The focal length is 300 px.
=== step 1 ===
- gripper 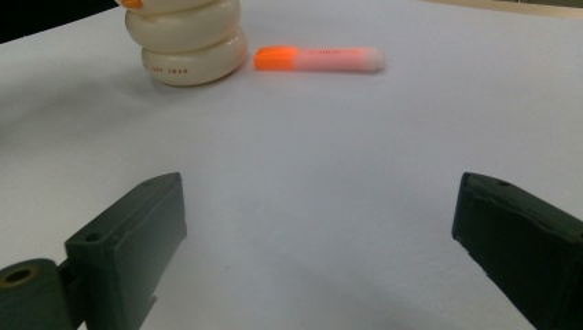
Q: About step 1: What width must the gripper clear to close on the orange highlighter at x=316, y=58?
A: Roughly 0.8 in.
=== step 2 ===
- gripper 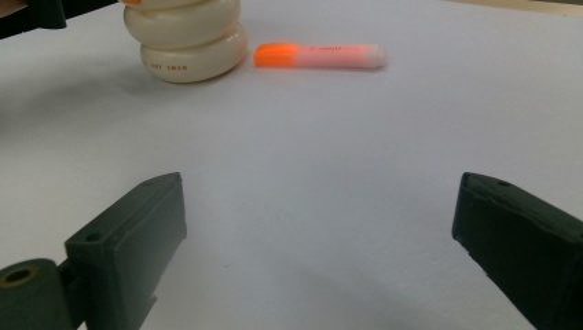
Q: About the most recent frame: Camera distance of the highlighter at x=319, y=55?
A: Roughly 10.4 in.
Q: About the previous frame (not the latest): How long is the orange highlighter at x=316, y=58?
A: Roughly 4.6 in.
